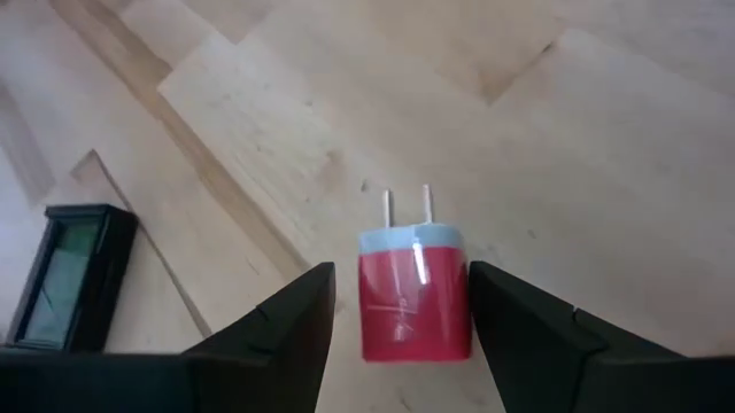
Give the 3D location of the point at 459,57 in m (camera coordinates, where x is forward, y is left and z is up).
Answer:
(0.145, -0.035, 0.060)

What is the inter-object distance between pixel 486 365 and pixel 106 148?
19.8 centimetres

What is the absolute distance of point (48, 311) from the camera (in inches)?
5.73

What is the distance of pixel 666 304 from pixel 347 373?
92 mm

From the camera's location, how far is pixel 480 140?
0.430ft

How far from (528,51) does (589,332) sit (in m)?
0.111

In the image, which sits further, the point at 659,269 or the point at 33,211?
the point at 33,211

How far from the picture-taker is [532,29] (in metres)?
0.141

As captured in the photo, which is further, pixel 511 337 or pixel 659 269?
pixel 659 269

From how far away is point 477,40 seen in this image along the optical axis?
0.478 ft

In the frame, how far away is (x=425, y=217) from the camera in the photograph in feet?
0.413

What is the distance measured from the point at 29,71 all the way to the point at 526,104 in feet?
0.939

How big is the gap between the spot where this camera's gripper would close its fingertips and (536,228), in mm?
44

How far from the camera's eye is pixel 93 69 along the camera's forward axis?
0.210 metres

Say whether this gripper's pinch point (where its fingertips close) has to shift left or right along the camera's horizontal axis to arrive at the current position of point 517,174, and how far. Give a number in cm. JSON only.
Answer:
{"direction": "right", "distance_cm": 3.8}

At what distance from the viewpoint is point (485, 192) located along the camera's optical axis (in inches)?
4.87

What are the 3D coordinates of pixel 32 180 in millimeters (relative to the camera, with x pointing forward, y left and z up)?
(191, 175, 15)

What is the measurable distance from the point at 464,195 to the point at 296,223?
62 millimetres

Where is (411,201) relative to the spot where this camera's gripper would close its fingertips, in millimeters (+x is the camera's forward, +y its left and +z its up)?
(20, -4, 22)

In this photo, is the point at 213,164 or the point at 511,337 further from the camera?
the point at 213,164

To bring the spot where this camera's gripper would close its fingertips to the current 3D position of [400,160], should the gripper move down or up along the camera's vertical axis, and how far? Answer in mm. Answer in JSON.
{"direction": "up", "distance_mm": 38}

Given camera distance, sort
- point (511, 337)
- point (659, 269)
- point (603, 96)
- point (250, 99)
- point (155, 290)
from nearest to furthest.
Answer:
1. point (511, 337)
2. point (659, 269)
3. point (603, 96)
4. point (155, 290)
5. point (250, 99)

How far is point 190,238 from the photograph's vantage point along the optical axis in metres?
0.150

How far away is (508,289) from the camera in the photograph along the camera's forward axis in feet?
0.277

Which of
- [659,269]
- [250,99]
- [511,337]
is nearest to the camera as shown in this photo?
[511,337]

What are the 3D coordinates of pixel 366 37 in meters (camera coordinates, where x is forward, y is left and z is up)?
(0.162, 0.002, 0.076)

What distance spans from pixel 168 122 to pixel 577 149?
0.578 feet
